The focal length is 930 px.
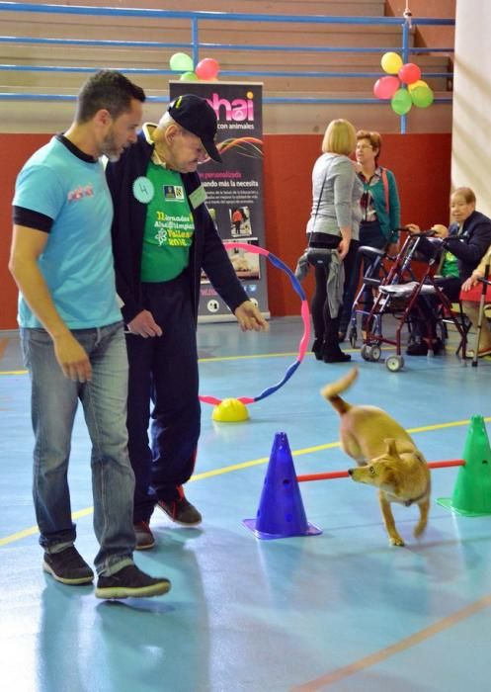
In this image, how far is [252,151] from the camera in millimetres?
10578

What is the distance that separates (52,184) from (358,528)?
198 cm

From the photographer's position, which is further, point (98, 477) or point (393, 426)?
point (393, 426)

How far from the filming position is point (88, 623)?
3.02 metres

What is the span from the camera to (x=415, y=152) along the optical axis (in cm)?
1143

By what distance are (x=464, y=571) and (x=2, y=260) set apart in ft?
25.6

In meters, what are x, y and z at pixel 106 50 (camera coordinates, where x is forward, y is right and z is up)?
(11.71, -1.75, 3.70)

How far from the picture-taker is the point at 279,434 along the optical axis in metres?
3.88

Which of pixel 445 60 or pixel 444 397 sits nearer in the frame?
pixel 444 397

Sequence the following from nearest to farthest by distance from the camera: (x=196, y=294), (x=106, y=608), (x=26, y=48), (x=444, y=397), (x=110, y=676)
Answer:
(x=110, y=676)
(x=106, y=608)
(x=196, y=294)
(x=444, y=397)
(x=26, y=48)

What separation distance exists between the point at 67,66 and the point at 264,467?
817 centimetres

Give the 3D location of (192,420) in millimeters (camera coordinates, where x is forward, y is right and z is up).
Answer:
(3814, -218, -305)

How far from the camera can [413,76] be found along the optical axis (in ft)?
35.4

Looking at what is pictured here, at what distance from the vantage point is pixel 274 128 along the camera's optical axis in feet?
38.2

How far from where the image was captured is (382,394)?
6.61m

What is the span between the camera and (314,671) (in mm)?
2674

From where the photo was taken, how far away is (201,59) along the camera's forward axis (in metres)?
12.0

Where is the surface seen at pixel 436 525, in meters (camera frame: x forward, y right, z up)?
(3.97, 0.81, -0.76)

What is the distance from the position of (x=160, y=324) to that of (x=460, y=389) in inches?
148

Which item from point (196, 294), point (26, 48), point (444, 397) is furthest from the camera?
point (26, 48)

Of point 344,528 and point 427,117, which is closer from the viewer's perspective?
point 344,528

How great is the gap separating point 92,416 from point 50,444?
0.17m

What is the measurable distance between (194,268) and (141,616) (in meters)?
1.35
